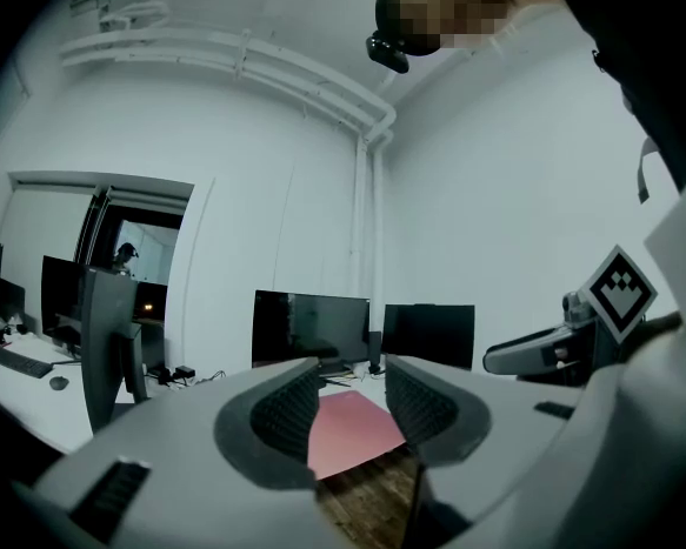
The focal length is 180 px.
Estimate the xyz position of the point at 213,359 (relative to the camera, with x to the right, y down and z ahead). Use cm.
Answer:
(-68.4, 44.3, 77.1)

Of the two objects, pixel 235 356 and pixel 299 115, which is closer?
pixel 235 356

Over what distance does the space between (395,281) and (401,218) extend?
57.1 cm

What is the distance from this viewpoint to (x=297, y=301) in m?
0.83

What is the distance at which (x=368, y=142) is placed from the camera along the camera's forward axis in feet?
4.67

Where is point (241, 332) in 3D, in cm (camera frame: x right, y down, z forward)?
(-54.9, 31.1, 86.9)

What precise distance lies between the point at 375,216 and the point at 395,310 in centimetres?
79.0

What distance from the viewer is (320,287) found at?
1.14 meters

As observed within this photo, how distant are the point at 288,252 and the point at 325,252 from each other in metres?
0.25

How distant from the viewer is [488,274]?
852 millimetres

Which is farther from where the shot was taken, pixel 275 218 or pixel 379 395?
pixel 275 218

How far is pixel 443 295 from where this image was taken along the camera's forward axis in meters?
1.09

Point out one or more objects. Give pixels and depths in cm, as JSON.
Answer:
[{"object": "mat", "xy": [353, 426], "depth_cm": 50.1}]

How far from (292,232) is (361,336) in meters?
0.77

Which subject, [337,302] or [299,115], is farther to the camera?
[299,115]

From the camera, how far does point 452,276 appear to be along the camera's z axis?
3.444 ft

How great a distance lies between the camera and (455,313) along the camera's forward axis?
0.78 metres

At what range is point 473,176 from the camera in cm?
95.8
